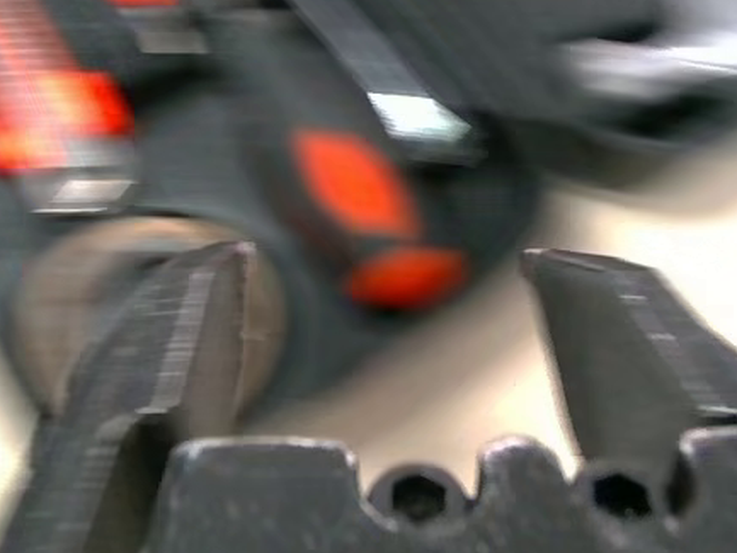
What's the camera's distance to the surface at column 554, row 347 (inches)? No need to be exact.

roughly 4 in

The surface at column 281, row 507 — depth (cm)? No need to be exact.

roughly 5 cm

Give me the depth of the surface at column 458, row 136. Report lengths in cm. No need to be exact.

roughly 17 cm

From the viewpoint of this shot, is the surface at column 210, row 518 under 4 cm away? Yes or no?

no

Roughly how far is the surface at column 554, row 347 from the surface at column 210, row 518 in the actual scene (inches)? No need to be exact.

roughly 2 in

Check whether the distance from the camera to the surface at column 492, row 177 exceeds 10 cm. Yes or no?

yes

